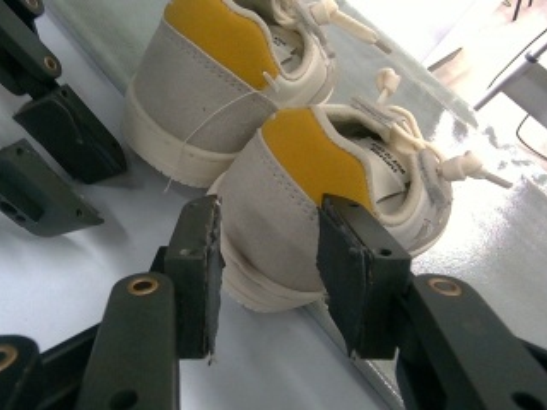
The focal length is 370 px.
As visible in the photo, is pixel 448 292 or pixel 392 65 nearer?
pixel 448 292

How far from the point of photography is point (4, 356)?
49mm

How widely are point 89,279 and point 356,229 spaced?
0.104 metres

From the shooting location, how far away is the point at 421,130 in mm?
289

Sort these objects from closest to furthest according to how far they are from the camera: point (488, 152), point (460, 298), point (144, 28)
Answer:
point (460, 298), point (144, 28), point (488, 152)

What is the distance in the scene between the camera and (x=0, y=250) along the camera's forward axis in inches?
4.93

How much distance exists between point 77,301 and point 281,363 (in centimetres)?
8.1

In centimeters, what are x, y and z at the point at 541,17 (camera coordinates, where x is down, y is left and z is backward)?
(-160.2, -227.2, -339.2)

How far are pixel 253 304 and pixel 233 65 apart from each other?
8.4 centimetres

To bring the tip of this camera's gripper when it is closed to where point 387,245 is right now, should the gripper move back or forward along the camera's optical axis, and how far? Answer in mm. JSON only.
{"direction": "back", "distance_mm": 36}

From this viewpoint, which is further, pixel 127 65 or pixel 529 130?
pixel 529 130

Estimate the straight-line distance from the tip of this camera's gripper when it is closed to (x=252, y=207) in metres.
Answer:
0.010

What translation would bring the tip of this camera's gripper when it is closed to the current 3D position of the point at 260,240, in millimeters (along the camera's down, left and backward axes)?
(5, 2, -8)

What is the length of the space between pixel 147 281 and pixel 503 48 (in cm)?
313.3

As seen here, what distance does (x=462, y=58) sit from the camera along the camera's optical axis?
7.191ft

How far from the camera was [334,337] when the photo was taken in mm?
163

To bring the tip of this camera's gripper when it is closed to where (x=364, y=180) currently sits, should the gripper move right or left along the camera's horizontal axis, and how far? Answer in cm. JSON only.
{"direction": "right", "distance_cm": 2.4}

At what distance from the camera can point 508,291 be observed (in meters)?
0.229

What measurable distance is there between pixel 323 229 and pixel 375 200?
0.020 metres

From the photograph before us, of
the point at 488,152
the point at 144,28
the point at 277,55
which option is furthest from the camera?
the point at 488,152

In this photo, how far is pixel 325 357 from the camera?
158mm

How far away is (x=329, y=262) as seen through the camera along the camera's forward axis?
9.0cm

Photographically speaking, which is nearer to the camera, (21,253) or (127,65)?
(21,253)

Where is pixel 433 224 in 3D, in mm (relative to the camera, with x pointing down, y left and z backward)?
(7, -56, -136)

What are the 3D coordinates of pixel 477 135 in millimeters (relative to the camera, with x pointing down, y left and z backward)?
(-57, -167, -322)

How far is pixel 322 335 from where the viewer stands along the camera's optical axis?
163 millimetres

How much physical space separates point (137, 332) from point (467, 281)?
0.688 feet
